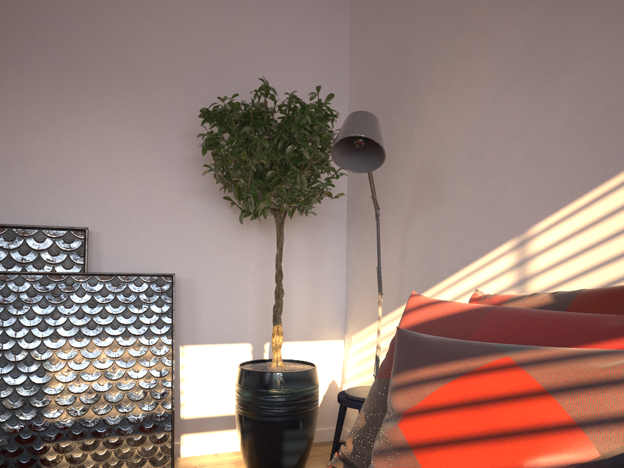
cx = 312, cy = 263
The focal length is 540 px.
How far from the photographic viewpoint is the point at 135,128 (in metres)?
2.92

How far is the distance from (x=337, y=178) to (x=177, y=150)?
0.92 m

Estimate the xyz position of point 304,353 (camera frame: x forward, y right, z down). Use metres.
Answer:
(3.27, -0.04, 0.54)

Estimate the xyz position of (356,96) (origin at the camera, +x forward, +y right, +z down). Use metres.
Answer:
(3.30, 0.27, -1.02)

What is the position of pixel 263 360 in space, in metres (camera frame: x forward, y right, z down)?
(3.00, -0.27, 0.54)

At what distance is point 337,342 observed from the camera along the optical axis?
3.35 metres

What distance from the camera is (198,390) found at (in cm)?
303

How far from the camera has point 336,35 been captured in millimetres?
3374

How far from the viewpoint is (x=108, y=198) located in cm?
287

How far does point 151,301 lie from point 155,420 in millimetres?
595

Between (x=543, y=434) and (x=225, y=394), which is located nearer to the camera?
(x=543, y=434)

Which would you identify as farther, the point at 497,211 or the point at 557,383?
the point at 497,211

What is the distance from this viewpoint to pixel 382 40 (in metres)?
3.00

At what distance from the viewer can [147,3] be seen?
2.95 metres

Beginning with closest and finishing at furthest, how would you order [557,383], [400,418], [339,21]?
[557,383], [400,418], [339,21]

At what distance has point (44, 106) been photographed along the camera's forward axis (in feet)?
9.05

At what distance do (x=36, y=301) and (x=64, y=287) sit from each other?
0.14 m

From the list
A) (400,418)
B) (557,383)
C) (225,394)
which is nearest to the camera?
(557,383)

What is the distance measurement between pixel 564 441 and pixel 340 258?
2.47 metres

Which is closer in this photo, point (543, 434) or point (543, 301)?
point (543, 434)

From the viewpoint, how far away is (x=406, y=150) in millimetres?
2747

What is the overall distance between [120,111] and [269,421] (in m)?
1.80

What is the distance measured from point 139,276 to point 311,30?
182cm
